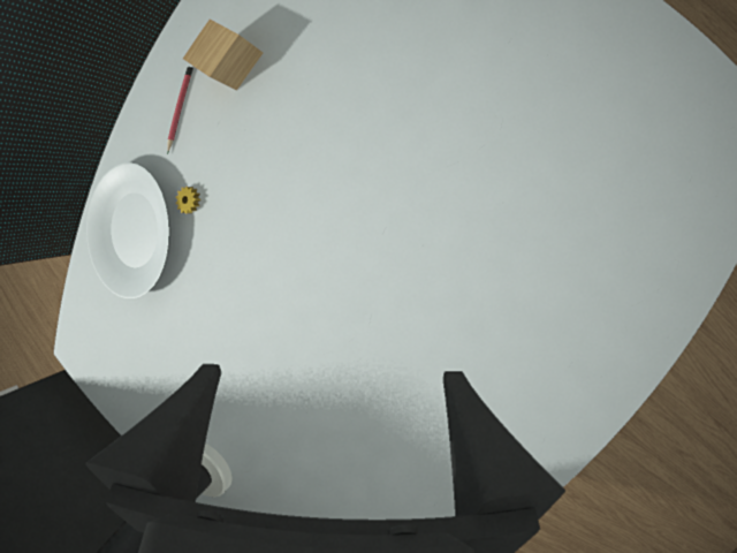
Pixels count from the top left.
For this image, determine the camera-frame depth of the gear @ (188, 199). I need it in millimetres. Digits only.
398
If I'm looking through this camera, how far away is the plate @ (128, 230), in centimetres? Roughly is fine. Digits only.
44
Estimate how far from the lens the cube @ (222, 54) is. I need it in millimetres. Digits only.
320
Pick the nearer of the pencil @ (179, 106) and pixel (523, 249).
pixel (523, 249)
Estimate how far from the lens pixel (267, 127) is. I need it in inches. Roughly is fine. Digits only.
15
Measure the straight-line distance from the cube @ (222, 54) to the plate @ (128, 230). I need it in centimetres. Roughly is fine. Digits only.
27
